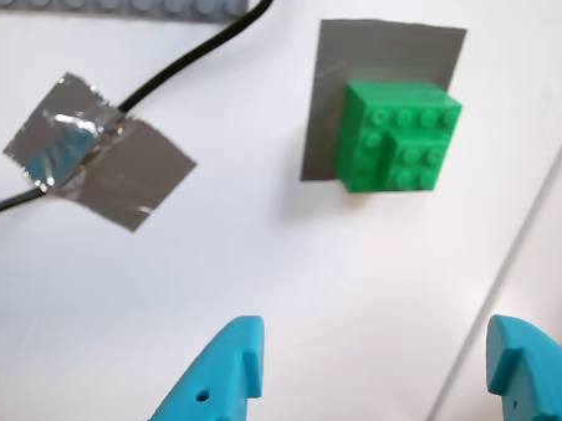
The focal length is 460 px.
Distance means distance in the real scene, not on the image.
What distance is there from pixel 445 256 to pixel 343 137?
0.083 m

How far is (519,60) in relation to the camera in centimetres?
15.7

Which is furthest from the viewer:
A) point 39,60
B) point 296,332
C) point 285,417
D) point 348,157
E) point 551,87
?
point 285,417

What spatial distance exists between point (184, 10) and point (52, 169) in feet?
0.191

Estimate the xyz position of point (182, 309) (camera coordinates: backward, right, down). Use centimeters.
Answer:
(-17.8, -3.9, 3.9)

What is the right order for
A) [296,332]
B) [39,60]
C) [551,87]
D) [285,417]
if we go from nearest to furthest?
[39,60] → [551,87] → [296,332] → [285,417]

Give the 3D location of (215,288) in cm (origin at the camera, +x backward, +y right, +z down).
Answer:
(-17.7, -2.5, 3.0)

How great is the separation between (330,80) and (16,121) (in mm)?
89

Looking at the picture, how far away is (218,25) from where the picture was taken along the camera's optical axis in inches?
5.00

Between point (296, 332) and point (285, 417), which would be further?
point (285, 417)

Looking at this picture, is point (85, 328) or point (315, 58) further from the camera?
point (85, 328)

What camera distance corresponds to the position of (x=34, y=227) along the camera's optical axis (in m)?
0.145

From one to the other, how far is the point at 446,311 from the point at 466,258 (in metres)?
0.033

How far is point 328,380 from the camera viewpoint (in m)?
0.233

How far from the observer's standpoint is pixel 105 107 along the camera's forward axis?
0.429 ft

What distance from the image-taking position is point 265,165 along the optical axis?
15.3 centimetres

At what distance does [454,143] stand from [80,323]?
0.493 feet

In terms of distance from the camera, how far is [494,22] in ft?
0.485

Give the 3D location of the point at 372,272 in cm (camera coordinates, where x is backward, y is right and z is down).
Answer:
(-19.4, 3.8, 2.6)

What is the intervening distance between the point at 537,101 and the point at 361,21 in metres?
0.074

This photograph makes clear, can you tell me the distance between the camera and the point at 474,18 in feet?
0.477

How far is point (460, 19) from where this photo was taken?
0.144 metres

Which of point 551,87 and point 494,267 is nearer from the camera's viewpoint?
point 551,87
